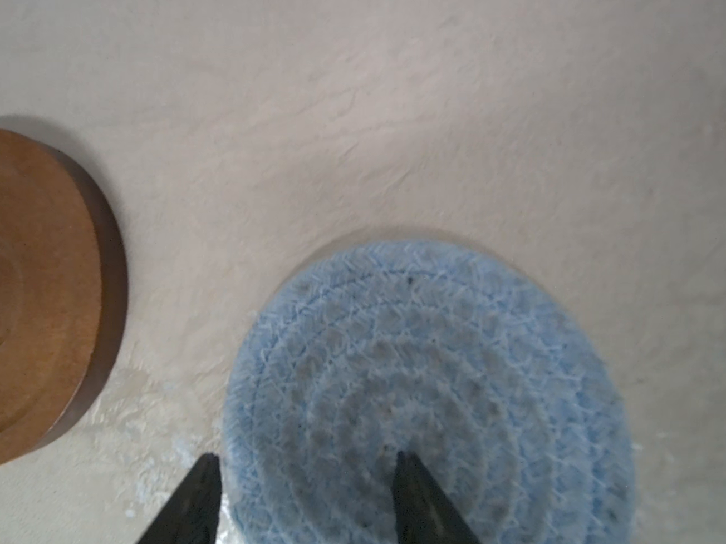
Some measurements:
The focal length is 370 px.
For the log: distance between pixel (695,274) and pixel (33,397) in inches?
About 7.5 inches apart.
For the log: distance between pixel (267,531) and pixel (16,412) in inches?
About 3.5 inches apart.
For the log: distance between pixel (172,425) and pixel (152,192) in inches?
About 2.8 inches apart.
